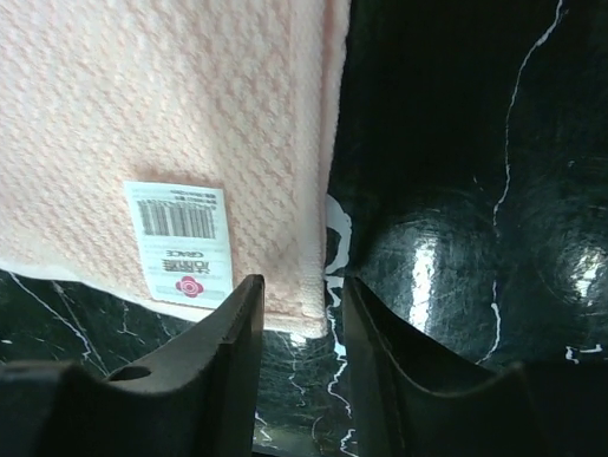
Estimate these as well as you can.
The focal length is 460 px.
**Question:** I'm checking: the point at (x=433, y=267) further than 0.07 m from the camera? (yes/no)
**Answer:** yes

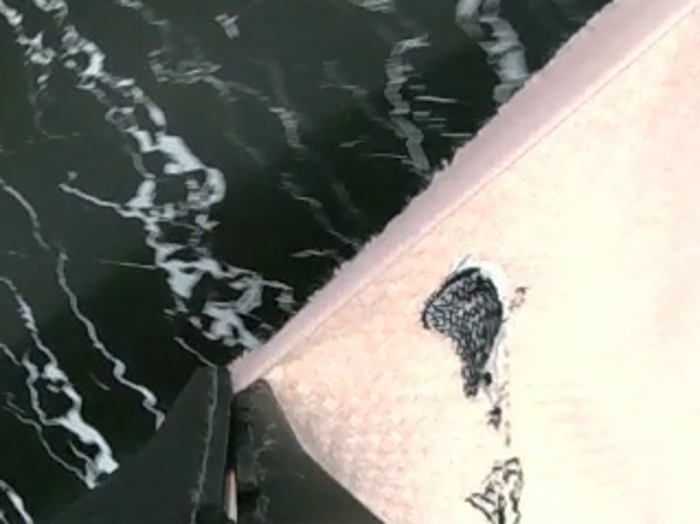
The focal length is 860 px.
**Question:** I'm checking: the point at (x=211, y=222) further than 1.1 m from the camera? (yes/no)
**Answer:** no

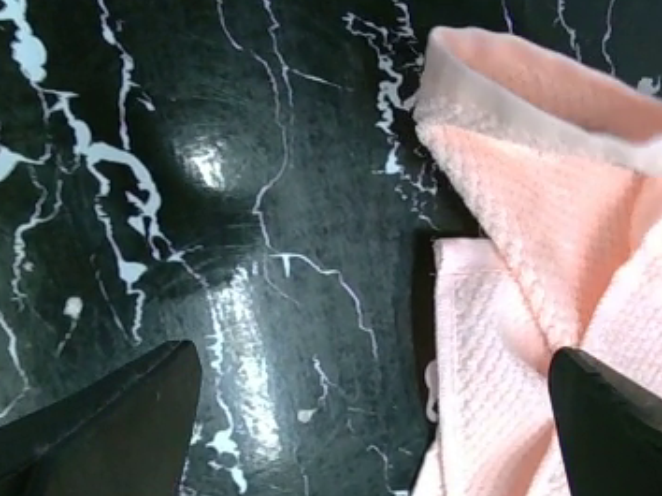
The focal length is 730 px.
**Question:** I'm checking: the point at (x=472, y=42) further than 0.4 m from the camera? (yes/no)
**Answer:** no

